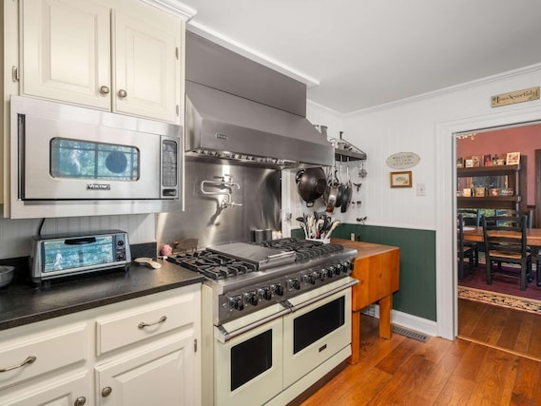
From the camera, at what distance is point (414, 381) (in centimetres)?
211

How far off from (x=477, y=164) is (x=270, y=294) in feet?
19.9

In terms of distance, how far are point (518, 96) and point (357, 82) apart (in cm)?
124

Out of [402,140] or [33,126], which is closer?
[33,126]

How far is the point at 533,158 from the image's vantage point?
18.3 ft

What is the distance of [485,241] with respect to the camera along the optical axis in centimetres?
417

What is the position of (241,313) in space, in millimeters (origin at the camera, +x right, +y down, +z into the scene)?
(-155, 581, 1581)

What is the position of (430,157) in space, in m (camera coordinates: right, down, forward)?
(1.51, -0.43, 2.82)

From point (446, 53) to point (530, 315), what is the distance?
2.93 meters

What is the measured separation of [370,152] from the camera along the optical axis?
3283 mm

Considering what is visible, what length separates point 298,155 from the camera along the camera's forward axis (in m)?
2.12

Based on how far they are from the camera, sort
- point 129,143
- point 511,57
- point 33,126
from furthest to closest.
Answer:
point 511,57 > point 129,143 > point 33,126

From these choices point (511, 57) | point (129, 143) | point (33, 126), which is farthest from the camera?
point (511, 57)

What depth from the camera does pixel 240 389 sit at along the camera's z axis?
1.58 meters

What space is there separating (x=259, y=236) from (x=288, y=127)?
925 mm

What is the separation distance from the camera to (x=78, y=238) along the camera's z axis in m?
1.44

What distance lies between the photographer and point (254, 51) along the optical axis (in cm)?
207

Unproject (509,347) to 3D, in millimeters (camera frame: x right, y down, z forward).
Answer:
(2027, 1227, 2522)

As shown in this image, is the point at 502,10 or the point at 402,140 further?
the point at 402,140

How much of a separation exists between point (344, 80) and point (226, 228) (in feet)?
5.16

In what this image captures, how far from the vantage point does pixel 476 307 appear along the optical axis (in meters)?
3.39

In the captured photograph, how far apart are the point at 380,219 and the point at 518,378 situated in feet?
5.36
